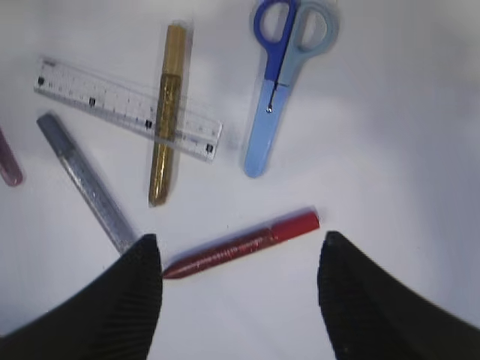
Query: Could you tell me how far to the left or right the gold glue pen at (x=166, y=112) is from the fingers?
Options: left by 4.8 cm | right by 4.8 cm
Result: left by 4.8 cm
Query: Could you tell me how far to the left or right the silver glue pen at (x=88, y=182) is from the fingers?
Options: right by 11.3 cm | left by 11.3 cm
Result: left by 11.3 cm
Query: Could you tell me how far to the left or right the red glue pen at (x=241, y=243) is from the fingers, in centimetres?
Result: Right by 0.5 cm.
Query: Could you tell me how far to the left or right the blue scissors is from the fingers?
Options: right by 3.1 cm | left by 3.1 cm
Result: right by 3.1 cm
Query: Would moving the gripper 30 cm in its pointing direction leave it still before the blue scissors?
Options: Yes | No
Result: No
Query: From the hand camera, give the red glue pen at (x=241, y=243)'s vertical offset from the gripper centerline.
Options: down by 9.0 cm | up by 9.0 cm
Result: down by 9.0 cm
